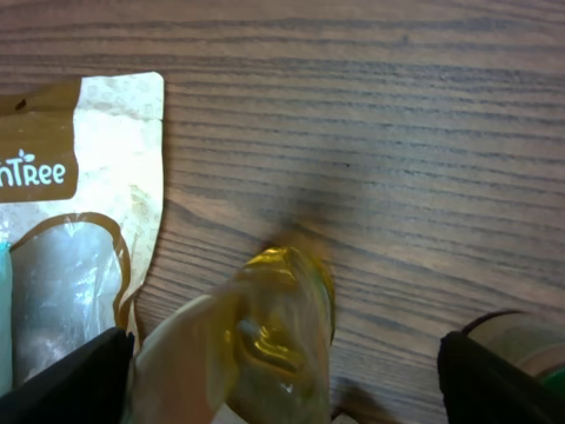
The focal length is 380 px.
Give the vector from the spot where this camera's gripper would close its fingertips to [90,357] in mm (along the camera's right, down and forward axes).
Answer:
(-42, -5, -17)

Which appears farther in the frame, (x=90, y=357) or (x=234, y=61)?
(x=234, y=61)

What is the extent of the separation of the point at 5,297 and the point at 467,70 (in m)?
0.24

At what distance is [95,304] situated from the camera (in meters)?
0.19

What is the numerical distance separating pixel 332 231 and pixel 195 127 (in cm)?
8.9

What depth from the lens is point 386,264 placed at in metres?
0.19

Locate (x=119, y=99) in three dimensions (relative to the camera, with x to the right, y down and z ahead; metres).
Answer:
(-0.084, -0.058, 0.199)

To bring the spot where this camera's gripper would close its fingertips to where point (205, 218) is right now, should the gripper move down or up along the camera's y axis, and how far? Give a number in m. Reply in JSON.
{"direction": "up", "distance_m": 0.031}

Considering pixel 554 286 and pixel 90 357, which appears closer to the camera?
pixel 90 357

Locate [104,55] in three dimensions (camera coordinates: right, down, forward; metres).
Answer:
(-0.096, -0.084, 0.208)

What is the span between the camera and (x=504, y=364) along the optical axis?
7.3 cm

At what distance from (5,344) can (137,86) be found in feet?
0.45

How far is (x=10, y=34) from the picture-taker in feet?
0.71

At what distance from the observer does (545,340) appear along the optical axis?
14.1cm

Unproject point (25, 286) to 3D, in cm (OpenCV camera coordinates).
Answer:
(-12.7, 3.7, 19.2)

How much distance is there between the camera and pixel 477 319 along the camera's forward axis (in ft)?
0.60

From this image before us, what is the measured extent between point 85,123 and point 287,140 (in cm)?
10.3

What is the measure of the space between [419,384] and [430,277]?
54 millimetres

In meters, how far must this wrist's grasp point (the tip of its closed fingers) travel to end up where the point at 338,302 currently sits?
0.10

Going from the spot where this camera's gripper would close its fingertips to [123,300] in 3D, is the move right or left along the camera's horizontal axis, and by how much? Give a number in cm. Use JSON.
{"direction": "left", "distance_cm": 8.3}

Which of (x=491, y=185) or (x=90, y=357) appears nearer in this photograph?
(x=90, y=357)

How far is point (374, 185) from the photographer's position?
0.19 metres

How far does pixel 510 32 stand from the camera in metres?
0.18

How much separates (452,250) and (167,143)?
0.16 meters

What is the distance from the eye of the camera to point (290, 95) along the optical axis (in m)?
0.20
